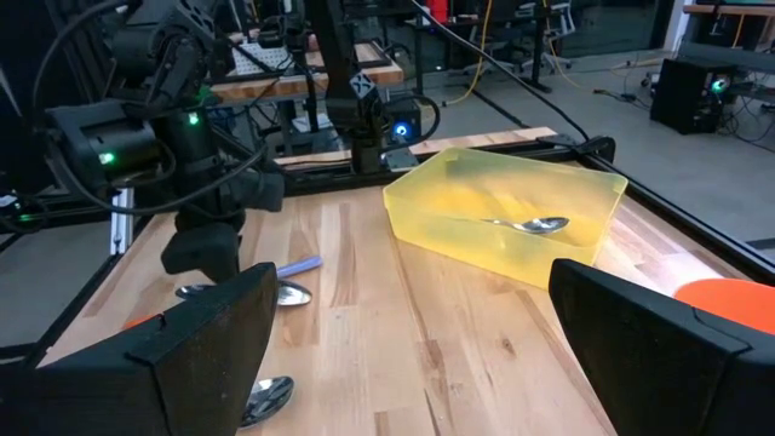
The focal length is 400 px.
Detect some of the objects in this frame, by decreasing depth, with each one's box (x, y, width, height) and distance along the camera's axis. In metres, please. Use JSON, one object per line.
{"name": "office chair", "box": [516, 0, 59, 74], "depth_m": 4.825}
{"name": "black computer case", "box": [650, 58, 86, 76], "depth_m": 2.970}
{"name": "yellow plastic bin", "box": [384, 149, 243, 139], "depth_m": 0.590}
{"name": "metal spoon", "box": [481, 217, 88, 18], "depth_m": 0.489}
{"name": "purple pen", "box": [277, 256, 45, 23], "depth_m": 0.485}
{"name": "orange plate", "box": [674, 279, 101, 55], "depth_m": 0.331}
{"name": "metal spoon", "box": [240, 377, 54, 52], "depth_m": 0.311}

